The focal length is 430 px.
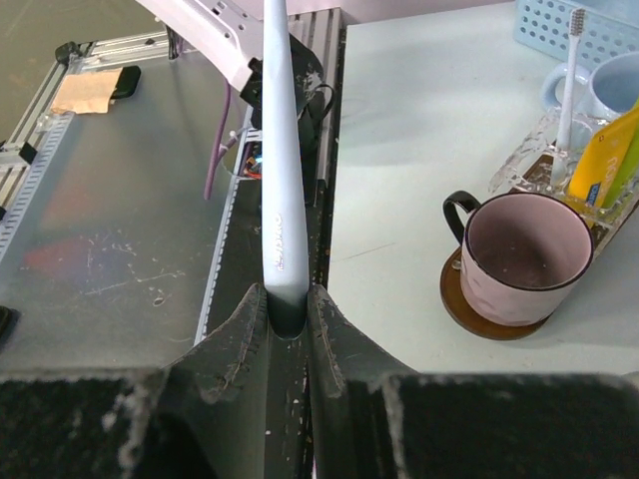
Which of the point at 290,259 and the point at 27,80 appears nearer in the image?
the point at 290,259

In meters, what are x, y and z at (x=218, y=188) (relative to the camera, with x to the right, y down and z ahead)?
(-0.139, -0.070, 0.577)

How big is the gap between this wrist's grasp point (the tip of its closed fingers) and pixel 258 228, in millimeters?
381

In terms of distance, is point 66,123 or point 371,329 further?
point 66,123

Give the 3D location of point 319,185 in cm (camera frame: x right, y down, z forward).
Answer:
(-0.1, -6.9, 54.6)

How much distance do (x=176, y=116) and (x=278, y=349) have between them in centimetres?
43.4

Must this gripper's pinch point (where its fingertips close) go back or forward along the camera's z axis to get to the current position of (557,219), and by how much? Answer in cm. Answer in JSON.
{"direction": "forward", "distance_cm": 20.7}

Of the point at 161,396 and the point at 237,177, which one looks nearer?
the point at 161,396

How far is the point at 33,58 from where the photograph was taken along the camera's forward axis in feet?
5.69

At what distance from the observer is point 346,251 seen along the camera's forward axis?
1.608 feet

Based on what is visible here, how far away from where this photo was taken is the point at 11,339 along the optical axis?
51.3 centimetres

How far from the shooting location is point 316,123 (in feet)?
1.89

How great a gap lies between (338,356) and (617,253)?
451 millimetres

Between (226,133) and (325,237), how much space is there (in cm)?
24.2

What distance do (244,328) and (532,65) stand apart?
621mm

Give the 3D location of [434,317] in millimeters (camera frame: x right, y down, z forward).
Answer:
(113, 77, 432)

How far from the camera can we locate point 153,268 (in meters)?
0.53

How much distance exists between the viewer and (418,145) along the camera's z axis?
55.0 centimetres

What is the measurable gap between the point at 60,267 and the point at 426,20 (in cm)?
65.3

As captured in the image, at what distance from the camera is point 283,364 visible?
0.43 m

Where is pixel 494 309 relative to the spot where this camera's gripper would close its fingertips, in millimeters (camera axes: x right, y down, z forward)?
(155, 41, 216)

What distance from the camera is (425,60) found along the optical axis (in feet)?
2.07

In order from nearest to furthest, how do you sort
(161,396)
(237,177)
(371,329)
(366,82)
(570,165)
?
(161,396)
(570,165)
(371,329)
(237,177)
(366,82)

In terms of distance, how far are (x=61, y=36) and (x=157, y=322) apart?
183.6 centimetres

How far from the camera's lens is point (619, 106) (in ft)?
1.50

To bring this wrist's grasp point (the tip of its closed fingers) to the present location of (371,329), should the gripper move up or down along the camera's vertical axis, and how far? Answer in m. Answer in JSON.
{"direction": "down", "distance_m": 0.073}

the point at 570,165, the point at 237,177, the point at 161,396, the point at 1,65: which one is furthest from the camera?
the point at 1,65
